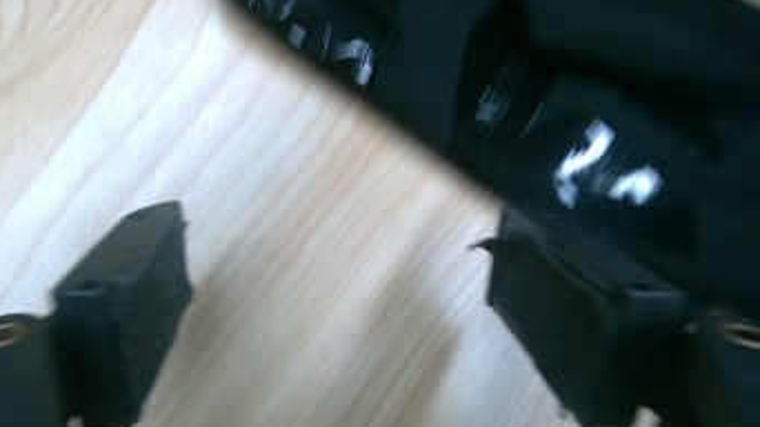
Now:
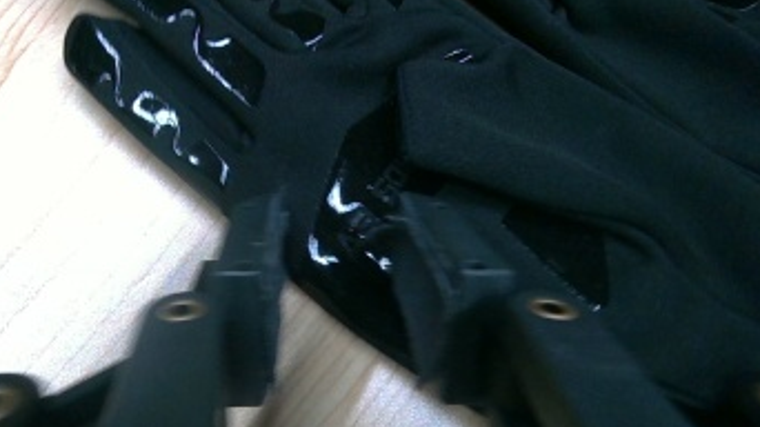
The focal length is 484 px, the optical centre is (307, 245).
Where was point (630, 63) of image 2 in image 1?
out of view
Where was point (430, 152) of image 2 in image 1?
[542, 40]
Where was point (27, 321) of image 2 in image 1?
[201, 184]
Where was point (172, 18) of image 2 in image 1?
out of view
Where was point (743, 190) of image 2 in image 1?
out of view
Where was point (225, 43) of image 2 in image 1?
out of view
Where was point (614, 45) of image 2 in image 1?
out of view
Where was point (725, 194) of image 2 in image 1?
out of view
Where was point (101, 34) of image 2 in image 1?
out of view
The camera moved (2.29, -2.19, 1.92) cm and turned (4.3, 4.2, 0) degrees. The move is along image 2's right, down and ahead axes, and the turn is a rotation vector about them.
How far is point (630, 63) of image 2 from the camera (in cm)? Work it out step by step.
Same point in image 1: out of view, so can't triangulate
Estimated depth ≈ 13.3 cm
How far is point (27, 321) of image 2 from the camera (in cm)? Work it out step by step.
Same point in image 1: (201, 184)
Lens distortion: small
Corrected for the turn = (201, 184) rotated by (-4.3, -4.2, 0) degrees = (164, 220)
Shift in x = 164 - 27 = 137 px
Pixels from centre = 164 - 307 = -143 px
Depth = (focal length * move right - pixels from centre * move ahead) / shift = (484 * 2.29 - (-143) * 1.92) / 137 = (1108.36 - (-274.56)) / 137 = 1382.92 / 137 = 10.1 cm
